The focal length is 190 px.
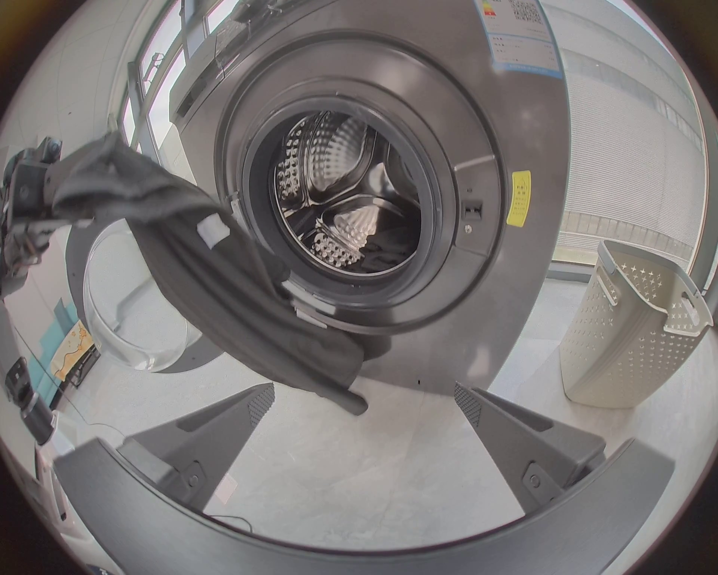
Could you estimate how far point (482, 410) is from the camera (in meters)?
0.07

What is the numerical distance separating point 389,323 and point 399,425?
29.1 cm

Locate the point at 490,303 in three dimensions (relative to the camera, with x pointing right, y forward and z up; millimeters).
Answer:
(173, 230, -23)

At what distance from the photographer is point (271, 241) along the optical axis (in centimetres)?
35.2

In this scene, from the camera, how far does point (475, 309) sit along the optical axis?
245 millimetres

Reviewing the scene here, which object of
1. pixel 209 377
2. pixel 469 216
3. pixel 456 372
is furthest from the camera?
pixel 209 377

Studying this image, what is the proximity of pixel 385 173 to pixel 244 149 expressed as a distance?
1.057ft

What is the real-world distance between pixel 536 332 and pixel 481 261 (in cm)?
56.0

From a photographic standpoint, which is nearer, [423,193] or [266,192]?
[423,193]

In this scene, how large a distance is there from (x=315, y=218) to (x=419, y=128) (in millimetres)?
489

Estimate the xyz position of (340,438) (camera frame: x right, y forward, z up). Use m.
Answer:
(-0.051, 0.412, -0.386)

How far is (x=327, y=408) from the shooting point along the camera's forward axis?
1.591 ft

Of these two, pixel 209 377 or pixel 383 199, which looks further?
pixel 209 377

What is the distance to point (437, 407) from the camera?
42.4cm

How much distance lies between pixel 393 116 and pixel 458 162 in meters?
0.08

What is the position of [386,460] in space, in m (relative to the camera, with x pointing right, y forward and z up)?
(0.060, 0.351, -0.401)

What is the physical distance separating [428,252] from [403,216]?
0.998 ft

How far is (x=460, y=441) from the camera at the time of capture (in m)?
0.34

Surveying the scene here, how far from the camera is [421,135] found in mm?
156

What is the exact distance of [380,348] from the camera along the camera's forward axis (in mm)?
395

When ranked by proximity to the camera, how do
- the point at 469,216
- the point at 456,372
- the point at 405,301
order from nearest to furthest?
the point at 469,216, the point at 405,301, the point at 456,372

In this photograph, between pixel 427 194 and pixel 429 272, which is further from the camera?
pixel 429 272

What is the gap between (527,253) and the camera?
173mm
